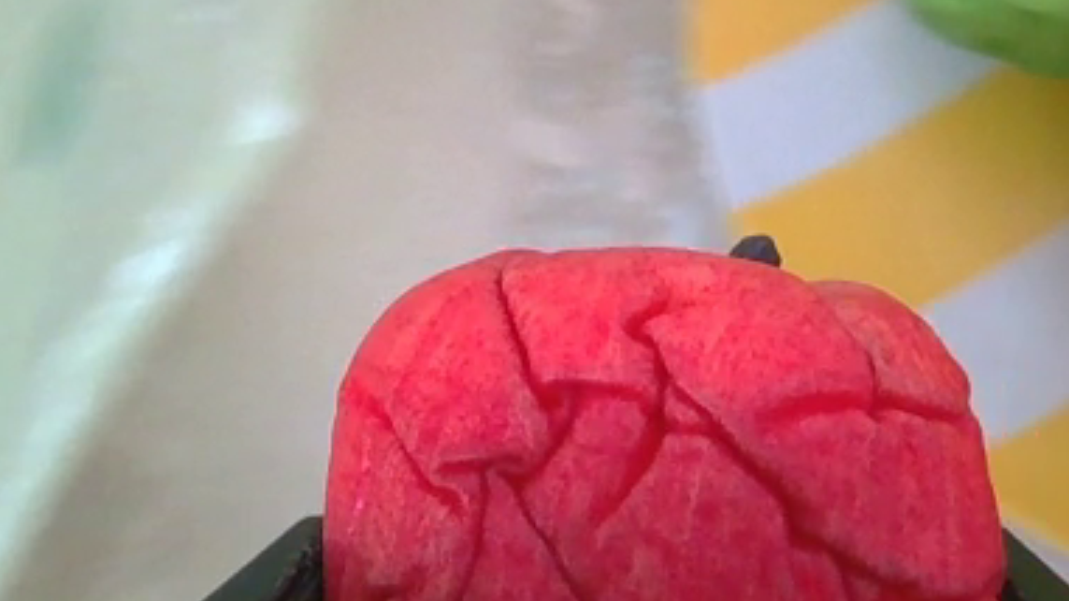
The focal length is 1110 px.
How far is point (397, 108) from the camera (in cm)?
27.3
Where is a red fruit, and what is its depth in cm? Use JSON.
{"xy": [663, 551], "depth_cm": 7.0}
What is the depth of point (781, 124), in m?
0.233
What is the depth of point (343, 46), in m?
0.284
